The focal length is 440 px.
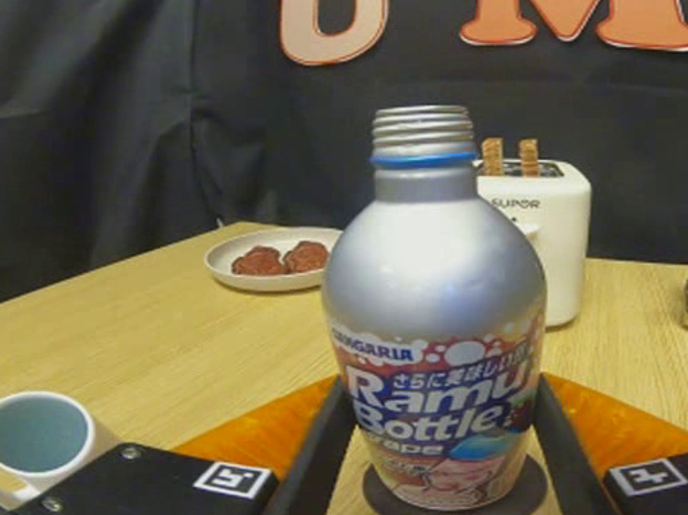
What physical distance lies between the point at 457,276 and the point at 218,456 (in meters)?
0.082

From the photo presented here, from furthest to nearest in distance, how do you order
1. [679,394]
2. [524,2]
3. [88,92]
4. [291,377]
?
[88,92], [524,2], [291,377], [679,394]

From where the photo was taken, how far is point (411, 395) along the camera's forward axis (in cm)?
11.3

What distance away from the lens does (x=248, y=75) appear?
33.61 inches

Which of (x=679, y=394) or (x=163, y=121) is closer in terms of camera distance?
(x=679, y=394)

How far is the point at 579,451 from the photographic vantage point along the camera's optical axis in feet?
0.293

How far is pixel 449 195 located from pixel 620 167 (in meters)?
0.601

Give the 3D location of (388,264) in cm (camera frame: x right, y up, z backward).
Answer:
(1.1, -0.2, -10.6)

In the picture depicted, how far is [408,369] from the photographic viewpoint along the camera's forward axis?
0.357 feet

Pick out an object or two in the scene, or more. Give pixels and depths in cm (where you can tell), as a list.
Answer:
- white appliance [547,230]: 33.8 cm
- white cup [31,437]
- bottle [435,322]: 10.1 cm
- orange mat [634,429]: 9.2 cm

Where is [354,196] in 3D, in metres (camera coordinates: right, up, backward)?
(0.019, 0.134, -0.847)

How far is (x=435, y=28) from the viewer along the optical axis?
0.625 m

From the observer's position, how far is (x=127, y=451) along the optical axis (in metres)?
0.089

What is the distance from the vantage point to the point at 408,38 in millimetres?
658

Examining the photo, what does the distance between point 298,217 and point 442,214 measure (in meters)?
0.855

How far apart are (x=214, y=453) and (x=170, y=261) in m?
0.616

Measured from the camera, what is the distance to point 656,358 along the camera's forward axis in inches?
11.59

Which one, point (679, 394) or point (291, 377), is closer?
point (679, 394)
